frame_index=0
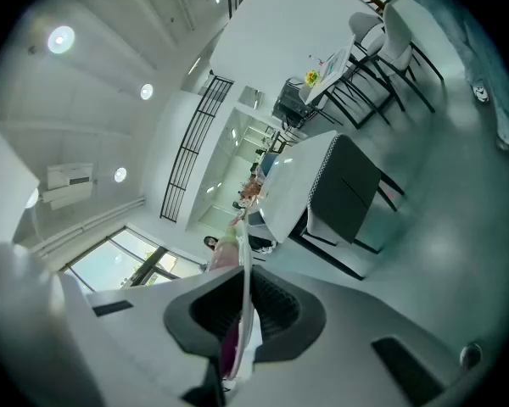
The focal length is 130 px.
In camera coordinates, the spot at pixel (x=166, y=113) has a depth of 12.7 ft.
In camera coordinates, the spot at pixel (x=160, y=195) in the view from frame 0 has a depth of 15.6 ft.
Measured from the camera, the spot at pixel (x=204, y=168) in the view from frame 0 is 14.9 ft away.
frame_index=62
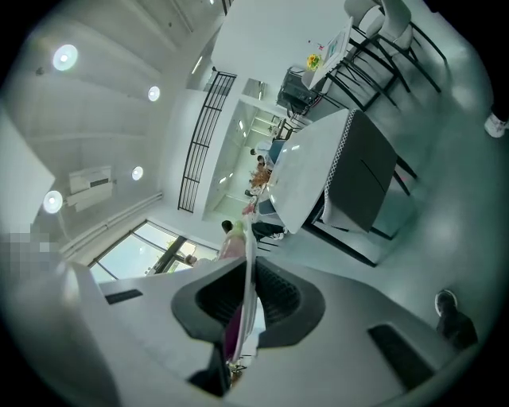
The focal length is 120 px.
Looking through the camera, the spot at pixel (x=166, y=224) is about 14.2 ft away.
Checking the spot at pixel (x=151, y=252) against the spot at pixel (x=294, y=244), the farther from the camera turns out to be the spot at pixel (x=151, y=252).
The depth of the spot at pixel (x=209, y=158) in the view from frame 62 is 14.7 ft.
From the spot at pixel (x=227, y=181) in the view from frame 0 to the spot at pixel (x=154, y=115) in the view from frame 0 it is 15.3 ft.
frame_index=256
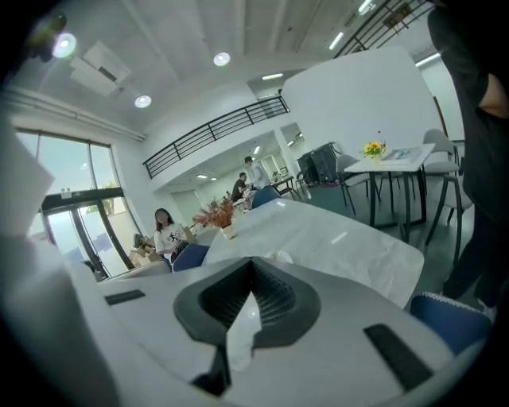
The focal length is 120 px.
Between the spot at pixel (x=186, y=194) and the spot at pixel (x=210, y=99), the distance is 14.9 ft.
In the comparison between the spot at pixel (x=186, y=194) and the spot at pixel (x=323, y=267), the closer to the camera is the spot at pixel (x=323, y=267).
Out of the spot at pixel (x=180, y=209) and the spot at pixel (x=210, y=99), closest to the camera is the spot at pixel (x=210, y=99).
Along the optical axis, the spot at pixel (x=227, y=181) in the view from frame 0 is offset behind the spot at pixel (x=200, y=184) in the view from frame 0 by 7.2 ft.
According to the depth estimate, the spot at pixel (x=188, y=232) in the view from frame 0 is 16.7 ft from the camera.
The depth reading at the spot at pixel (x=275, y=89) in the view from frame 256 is 14.0 ft.
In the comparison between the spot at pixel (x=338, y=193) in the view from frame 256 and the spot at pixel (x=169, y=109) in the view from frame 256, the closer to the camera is the spot at pixel (x=338, y=193) in the view from frame 256.
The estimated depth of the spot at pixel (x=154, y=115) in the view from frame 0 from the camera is 12.1 ft.
